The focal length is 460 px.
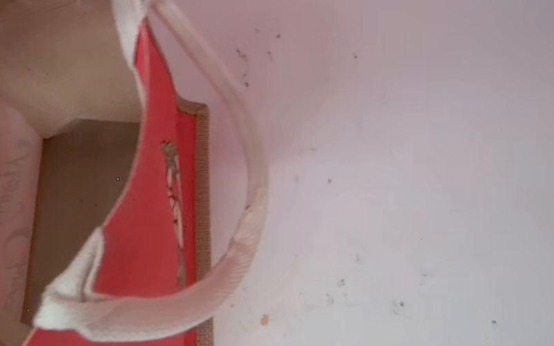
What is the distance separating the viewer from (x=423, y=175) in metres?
0.407

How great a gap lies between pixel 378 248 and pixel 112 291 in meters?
0.255

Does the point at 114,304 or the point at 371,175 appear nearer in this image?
the point at 114,304

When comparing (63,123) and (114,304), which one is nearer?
(114,304)

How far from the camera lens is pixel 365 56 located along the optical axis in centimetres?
44.4

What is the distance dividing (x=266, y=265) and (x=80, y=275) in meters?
0.243

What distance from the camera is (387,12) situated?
45.6cm

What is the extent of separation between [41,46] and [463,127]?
0.333 m

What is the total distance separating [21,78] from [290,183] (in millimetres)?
238

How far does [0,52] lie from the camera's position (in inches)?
11.44

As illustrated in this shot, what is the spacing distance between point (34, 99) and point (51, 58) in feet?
0.247

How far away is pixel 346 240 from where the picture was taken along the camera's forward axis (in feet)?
1.294

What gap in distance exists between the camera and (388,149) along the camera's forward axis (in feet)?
1.363

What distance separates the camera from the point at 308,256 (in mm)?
392

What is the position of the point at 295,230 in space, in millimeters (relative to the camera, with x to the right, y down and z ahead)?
(11, 43, 400)

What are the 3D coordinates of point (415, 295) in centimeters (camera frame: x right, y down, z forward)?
(9.4, 8.1, 38.0)

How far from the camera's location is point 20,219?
0.388 meters

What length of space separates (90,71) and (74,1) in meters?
0.086

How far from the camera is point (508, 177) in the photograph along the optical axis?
0.402m

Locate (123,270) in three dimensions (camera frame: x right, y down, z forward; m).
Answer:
(-0.063, 0.037, 0.184)
